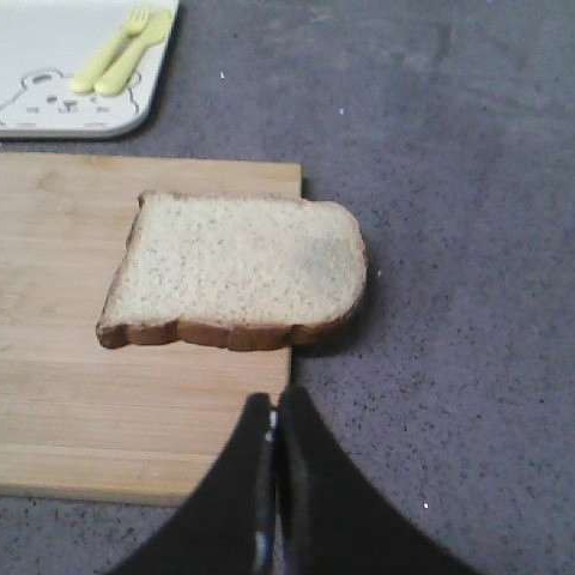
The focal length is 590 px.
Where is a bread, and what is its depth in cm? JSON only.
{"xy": [242, 274], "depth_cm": 32.3}
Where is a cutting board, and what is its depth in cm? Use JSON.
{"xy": [13, 404], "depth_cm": 29.1}
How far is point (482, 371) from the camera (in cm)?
31.7
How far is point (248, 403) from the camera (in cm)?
10.8
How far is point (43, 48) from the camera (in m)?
0.553
